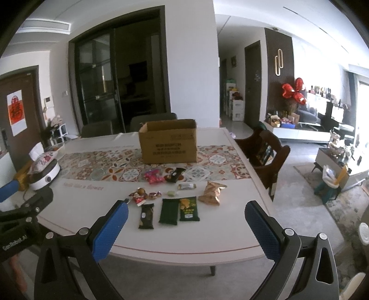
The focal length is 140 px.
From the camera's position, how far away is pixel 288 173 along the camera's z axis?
1.539 meters

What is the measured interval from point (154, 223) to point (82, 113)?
87.83 inches

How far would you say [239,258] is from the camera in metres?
0.241

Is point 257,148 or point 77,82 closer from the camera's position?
point 257,148

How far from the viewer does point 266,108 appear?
228.7cm

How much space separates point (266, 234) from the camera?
0.071 m

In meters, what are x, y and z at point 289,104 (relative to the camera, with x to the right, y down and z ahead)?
(1.963, -1.040, 2.032)

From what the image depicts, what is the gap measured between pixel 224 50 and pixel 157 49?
345.1cm

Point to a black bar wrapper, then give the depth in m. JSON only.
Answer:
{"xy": [146, 216], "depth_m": 0.356}

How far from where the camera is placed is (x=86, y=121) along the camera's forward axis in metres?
1.779

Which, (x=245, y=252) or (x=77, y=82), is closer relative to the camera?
(x=245, y=252)

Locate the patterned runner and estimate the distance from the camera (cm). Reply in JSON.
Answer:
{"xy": [111, 168], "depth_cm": 58.5}

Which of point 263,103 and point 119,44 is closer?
point 119,44

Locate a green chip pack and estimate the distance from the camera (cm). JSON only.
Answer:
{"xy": [189, 209], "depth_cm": 37.0}

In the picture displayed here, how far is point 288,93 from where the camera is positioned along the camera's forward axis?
76.05 inches

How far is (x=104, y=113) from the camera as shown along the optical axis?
1.762 metres

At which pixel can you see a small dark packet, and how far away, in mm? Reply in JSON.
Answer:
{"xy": [175, 174], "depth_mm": 517}

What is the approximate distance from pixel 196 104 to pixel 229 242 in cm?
157.5

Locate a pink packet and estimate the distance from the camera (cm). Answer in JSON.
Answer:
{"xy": [153, 176], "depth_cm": 48.8}

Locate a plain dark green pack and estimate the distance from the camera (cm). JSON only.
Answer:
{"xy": [170, 211], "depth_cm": 37.1}

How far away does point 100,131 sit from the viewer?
1.032 m

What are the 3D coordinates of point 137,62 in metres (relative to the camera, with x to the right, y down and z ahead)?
(-0.651, -1.283, 1.505)

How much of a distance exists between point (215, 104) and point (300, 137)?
1954 mm
